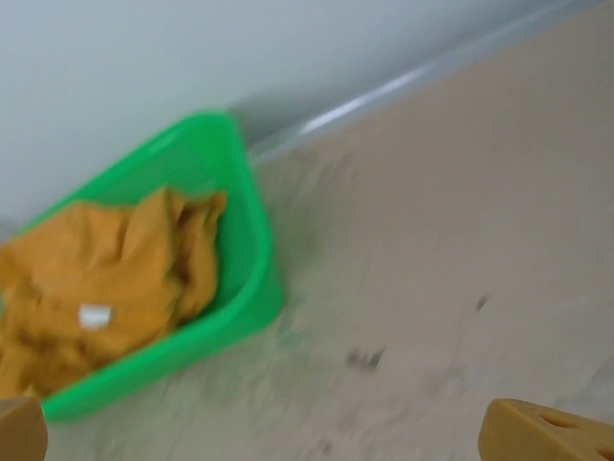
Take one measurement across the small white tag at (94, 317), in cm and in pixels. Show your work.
Actual size ≈ 3.2 cm
Endpoints: (79, 317), (110, 317)
Size in the image = 110 - 79 = 31 px
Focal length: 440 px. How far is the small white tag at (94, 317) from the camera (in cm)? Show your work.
Distance = focal length * actual size / size in the image = 440 * 3.2 / 31 = 45.4 cm
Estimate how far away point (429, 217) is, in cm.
38.3
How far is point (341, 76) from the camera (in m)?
0.537
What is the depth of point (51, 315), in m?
0.451
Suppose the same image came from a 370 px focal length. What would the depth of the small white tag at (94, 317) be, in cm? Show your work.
Distance = focal length * actual size / size in the image = 370 * 3.2 / 31 = 38.2 cm
